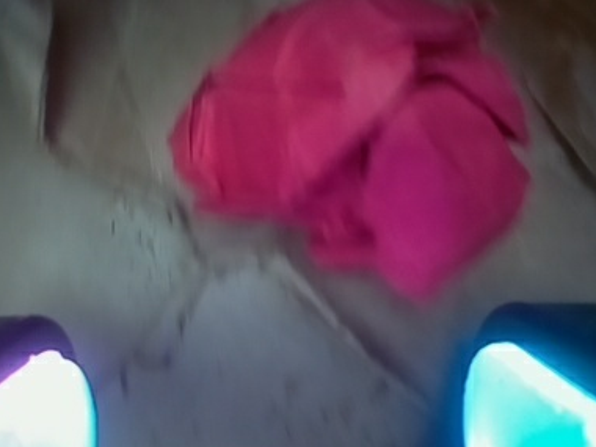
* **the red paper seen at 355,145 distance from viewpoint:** 6.7 centimetres.
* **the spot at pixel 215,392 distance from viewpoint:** 10.3 centimetres.
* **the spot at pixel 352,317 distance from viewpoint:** 10.7 centimetres.
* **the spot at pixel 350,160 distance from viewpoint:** 6.9 centimetres.
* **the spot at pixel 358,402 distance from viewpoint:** 10.6 centimetres.
